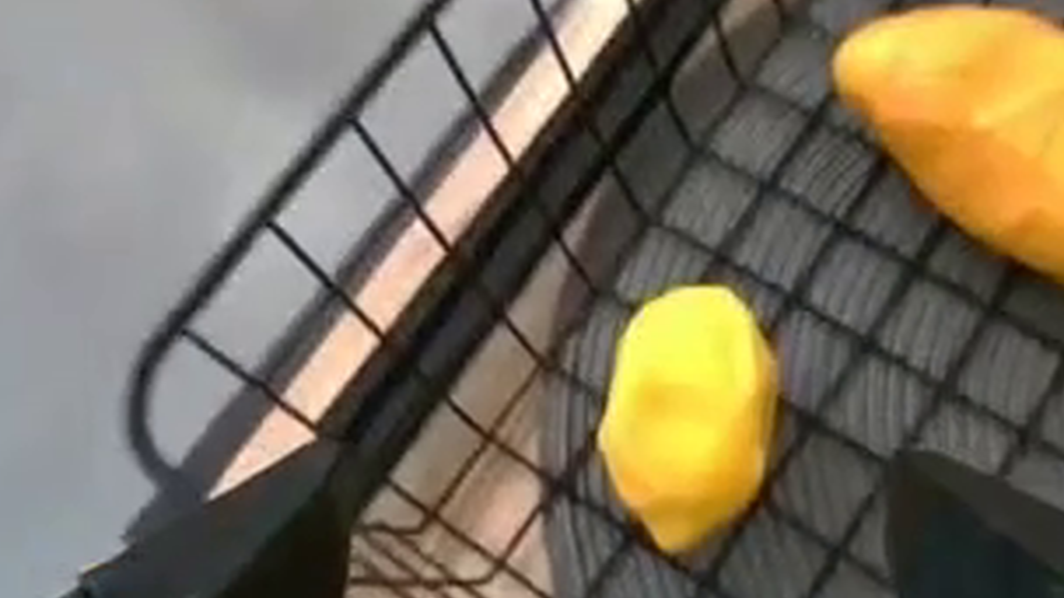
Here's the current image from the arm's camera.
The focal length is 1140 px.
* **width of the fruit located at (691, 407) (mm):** 44
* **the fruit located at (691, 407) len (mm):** 69
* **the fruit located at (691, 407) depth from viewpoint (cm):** 29.1
